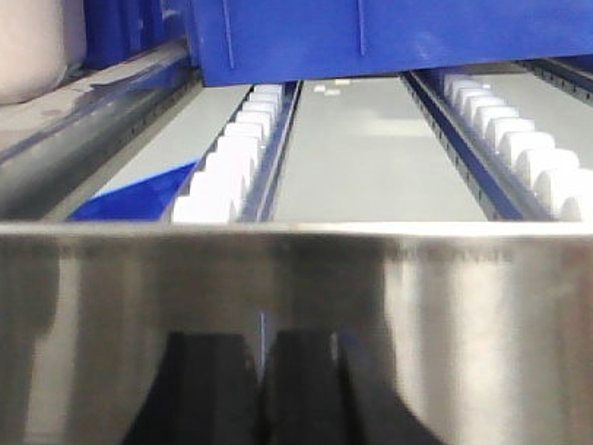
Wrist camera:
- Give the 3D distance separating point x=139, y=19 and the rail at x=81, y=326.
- 488 millimeters
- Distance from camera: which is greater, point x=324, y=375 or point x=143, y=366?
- point x=143, y=366
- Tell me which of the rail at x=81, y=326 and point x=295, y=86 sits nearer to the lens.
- the rail at x=81, y=326
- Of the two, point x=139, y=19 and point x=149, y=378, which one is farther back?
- point x=139, y=19
